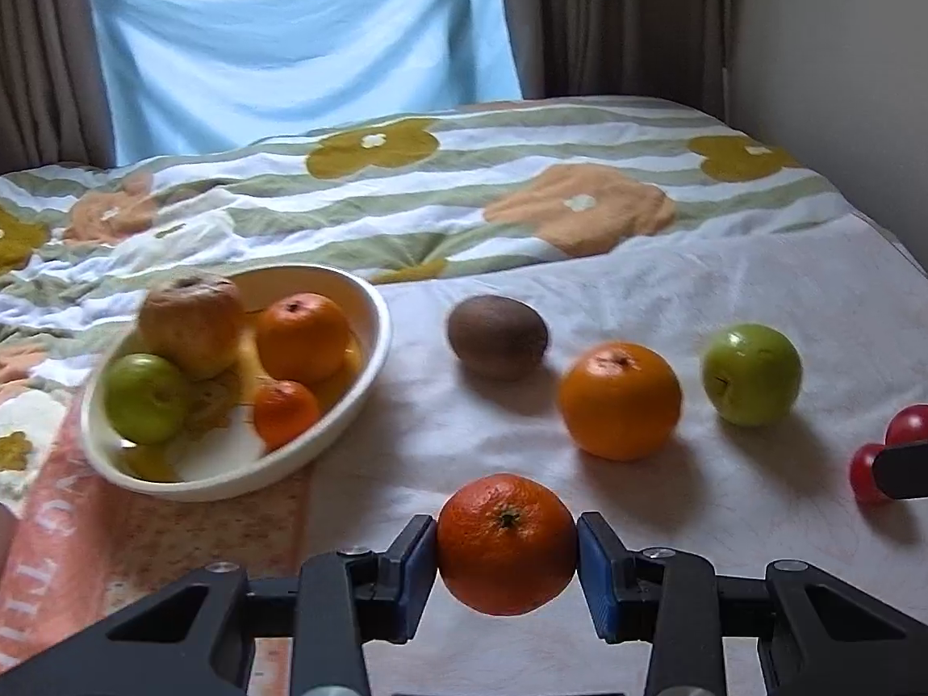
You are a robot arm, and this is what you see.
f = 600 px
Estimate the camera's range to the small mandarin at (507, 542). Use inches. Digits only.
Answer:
5.4
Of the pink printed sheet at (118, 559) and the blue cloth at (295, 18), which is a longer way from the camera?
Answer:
blue cloth
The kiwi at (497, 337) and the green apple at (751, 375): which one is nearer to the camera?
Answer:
green apple
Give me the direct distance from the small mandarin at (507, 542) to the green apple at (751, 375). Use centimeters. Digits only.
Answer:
19.4
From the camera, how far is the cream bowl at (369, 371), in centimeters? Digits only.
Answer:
30.1
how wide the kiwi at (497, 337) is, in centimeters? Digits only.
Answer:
5.8
